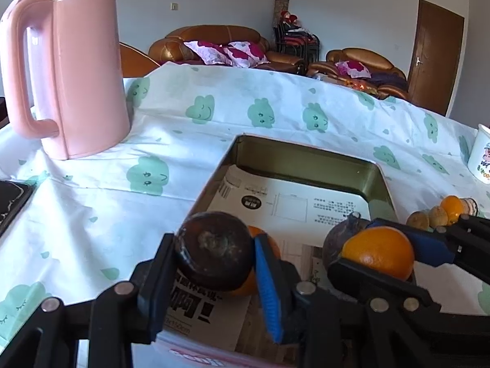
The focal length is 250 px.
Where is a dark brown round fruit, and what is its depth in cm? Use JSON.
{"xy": [214, 244], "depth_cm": 10.6}
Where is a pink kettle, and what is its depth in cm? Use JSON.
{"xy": [70, 27], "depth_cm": 20.7}
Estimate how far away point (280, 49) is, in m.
3.709
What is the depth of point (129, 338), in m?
0.062
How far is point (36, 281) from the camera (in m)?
0.139
